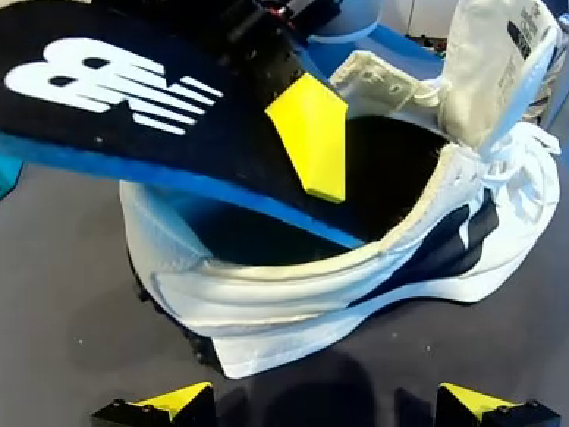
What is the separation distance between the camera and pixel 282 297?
105 mm

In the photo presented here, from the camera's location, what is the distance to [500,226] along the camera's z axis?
143 mm

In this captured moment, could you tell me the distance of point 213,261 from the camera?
0.322 ft

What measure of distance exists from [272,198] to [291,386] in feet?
0.40

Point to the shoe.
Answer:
(418, 248)

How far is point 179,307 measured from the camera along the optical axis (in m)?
0.11

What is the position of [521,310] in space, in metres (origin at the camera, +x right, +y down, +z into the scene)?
(0.161, 0.060, 0.159)

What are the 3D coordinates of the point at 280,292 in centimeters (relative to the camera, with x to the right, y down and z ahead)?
(-0.1, 2.7, 10.4)

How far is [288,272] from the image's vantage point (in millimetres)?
100

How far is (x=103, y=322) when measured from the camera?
0.608 feet

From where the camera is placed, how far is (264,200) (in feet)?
0.25

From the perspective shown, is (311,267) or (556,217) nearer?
(311,267)

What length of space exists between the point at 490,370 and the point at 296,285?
142 millimetres

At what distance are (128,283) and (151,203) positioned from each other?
0.480ft

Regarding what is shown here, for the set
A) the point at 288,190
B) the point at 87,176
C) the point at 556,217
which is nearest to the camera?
the point at 288,190

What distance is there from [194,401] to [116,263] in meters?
0.17

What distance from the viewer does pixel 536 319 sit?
15.3cm

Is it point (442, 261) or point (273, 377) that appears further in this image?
point (273, 377)
